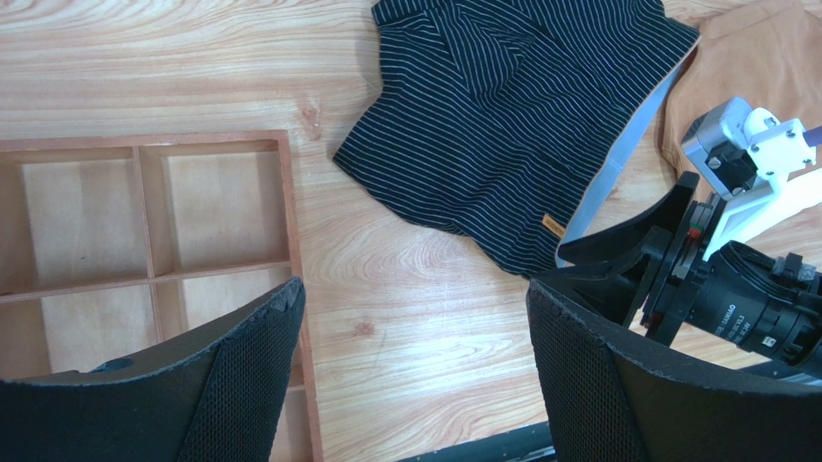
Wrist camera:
Is the small orange tag further left than the gripper is?
A: Yes
B: No
B: No

What distance is the small orange tag from the camera at?
A: 7.0 inches
B: 63.5 inches
C: 14.6 inches
D: 30.5 inches
C: 14.6 inches

Is the fabric at (521,77) to the gripper's left or to its right?
A: left
B: right
B: right

How far forward, along the gripper's axis, is the fabric at (521,77) from the tips of the jaws?
A: 15.4 inches
B: 10.1 inches
C: 6.7 inches
D: 23.3 inches
B: 10.1 inches

